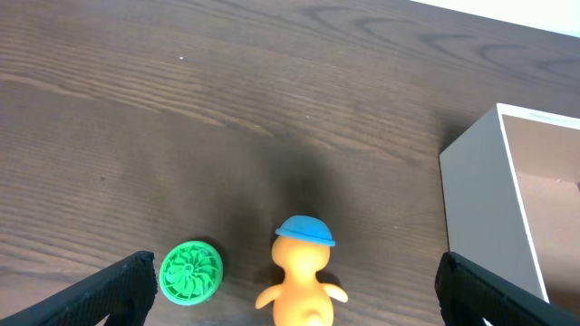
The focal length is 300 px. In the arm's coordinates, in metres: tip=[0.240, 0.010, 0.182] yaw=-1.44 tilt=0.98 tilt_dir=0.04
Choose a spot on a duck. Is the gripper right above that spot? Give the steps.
Duck: at (301, 297)
Going straight down, the gripper lands at: (262, 305)
Error right in the picture ≈ 0.029 m
Error up in the picture ≈ 0.005 m
Picture right, in the arm's axes = (cos(yaw), sin(yaw)) = (cos(-1.44), sin(-1.44)) = (0.130, -0.991)
Picture up, in the arm's axes = (-sin(yaw), cos(yaw)) = (0.991, 0.130)
Move = error right × picture right + error up × picture up = 0.029 × (0.130, -0.991) + 0.005 × (0.991, 0.130) = (0.009, -0.028) m
New position = tip + move = (0.240, 0.010) + (0.009, -0.028) = (0.249, -0.018) m
Distance to move = √(0.009² + (-0.028)²) = 0.029 m
Lined up (within 0.02 m)? 0.029 ≥ 0.02, so no
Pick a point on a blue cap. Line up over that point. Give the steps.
Blue cap: at (303, 227)
Going straight down, the gripper lands at: (262, 305)
Error right in the picture ≈ 0.030 m
Error up in the picture ≈ 0.061 m
Picture right, in the arm's axes = (cos(yaw), sin(yaw)) = (cos(-1.44), sin(-1.44)) = (0.130, -0.991)
Picture up, in the arm's axes = (-sin(yaw), cos(yaw)) = (0.991, 0.130)
Move = error right × picture right + error up × picture up = 0.030 × (0.130, -0.991) + 0.061 × (0.991, 0.130) = (0.064, -0.022) m
New position = tip + move = (0.240, 0.010) + (0.064, -0.022) = (0.304, -0.012) m
Distance to move = √(0.064² + (-0.022)²) = 0.068 m
Lined up to begin with (within 0.02 m)? 0.068 ≥ 0.02, so no
